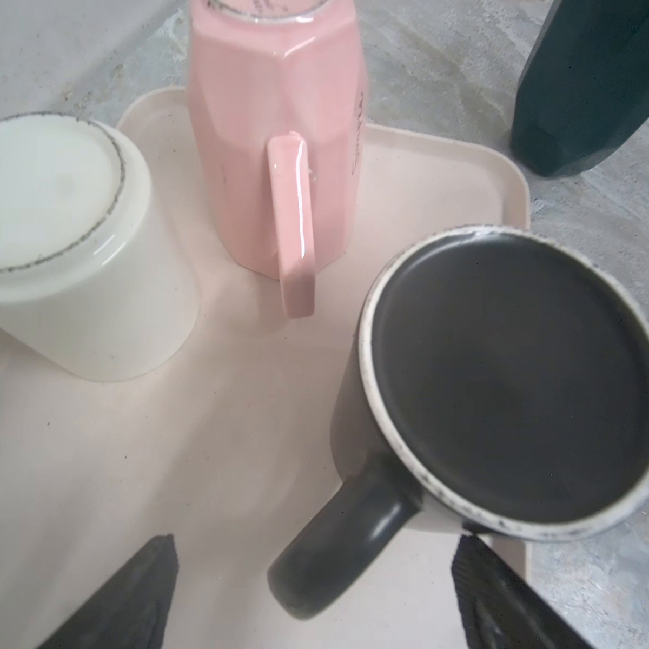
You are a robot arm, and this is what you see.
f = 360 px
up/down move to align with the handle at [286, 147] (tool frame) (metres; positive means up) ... +0.087
